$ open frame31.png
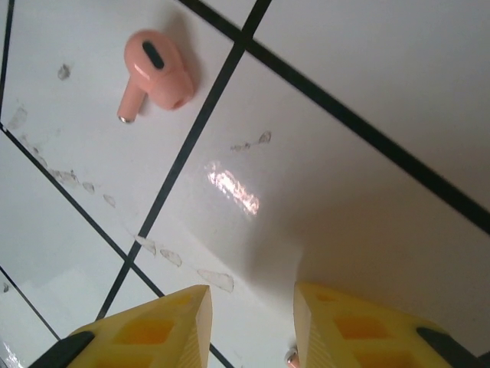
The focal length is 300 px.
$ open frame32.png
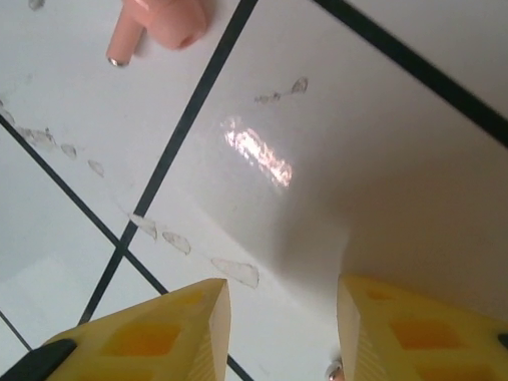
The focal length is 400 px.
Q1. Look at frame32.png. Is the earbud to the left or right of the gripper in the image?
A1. left

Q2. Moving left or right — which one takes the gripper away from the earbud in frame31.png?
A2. right

